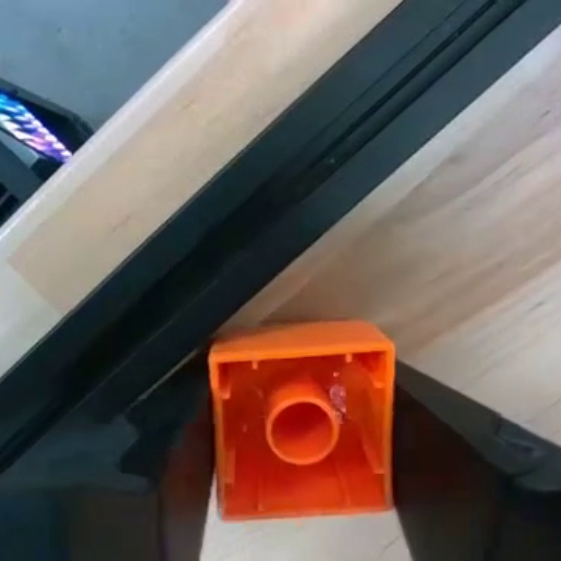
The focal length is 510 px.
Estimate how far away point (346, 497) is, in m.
0.090
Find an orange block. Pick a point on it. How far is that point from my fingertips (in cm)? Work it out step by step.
Where the fingertips would meet: at (297, 373), depth ≈ 11.0 cm
Orange block: at (303, 376), depth ≈ 9.4 cm
Ahead = object depth - fingertip depth = 9.4 - 11.0 = -1.6 cm
Right of the fingertips ≈ 0.0 cm
Down from the fingertips ≈ -0.2 cm
Distance = √(ahead² + right² + down²) = √((-1.6)² + 0.0² + (-0.2)²) = 1.6 cm
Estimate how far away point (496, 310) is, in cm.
10.6
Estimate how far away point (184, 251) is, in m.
0.093
